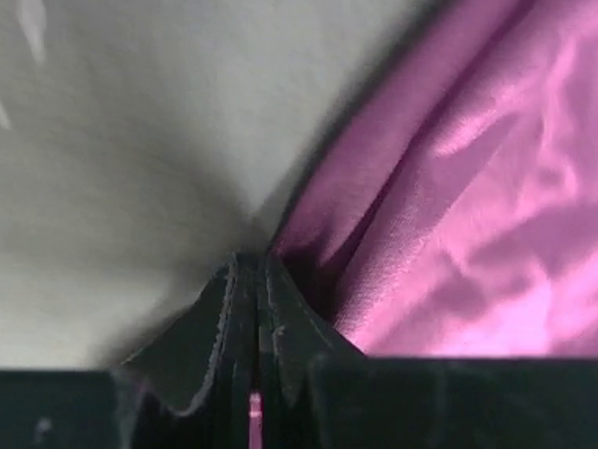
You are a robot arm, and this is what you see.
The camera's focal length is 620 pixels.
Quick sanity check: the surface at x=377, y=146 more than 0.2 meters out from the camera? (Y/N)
N
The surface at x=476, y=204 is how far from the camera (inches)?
6.7 inches
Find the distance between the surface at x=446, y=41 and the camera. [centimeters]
13.6 centimeters
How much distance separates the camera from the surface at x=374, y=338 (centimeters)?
18.0 centimeters
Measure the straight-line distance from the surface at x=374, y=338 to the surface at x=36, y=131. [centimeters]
11.0 centimeters
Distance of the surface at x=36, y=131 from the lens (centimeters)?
11.1 centimeters
